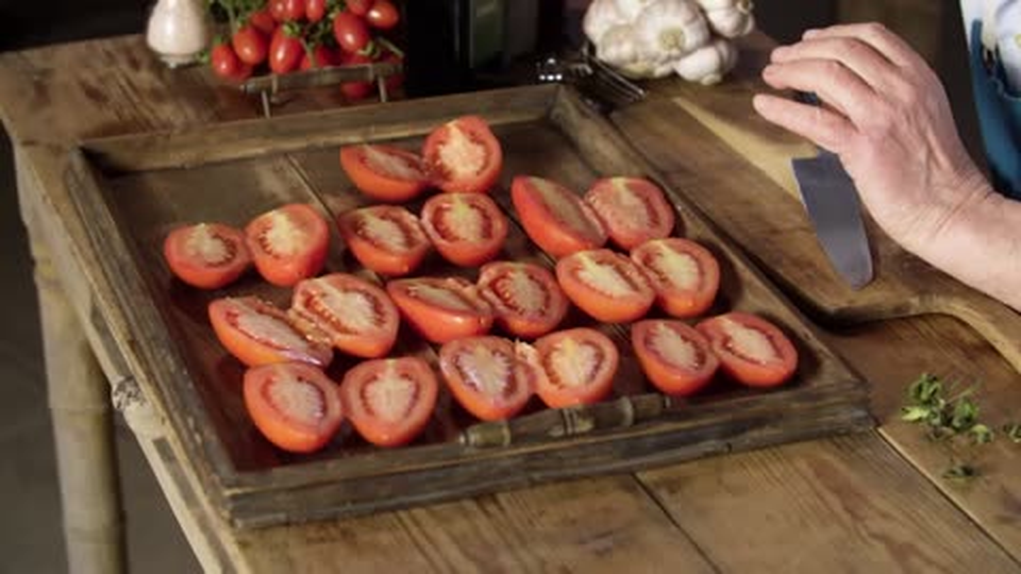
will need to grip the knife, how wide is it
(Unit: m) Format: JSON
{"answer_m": 0.03}
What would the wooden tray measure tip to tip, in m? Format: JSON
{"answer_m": 0.42}
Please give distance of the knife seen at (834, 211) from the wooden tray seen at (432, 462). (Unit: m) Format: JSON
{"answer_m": 0.39}
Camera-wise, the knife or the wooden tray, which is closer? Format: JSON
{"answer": "wooden tray"}
